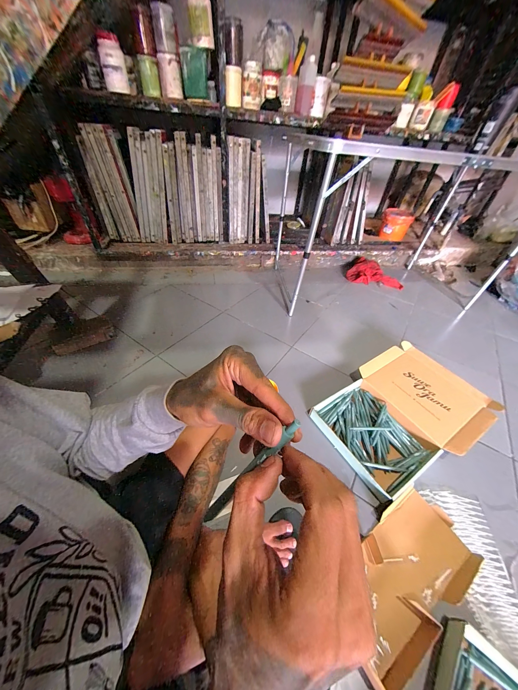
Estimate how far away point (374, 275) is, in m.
1.512
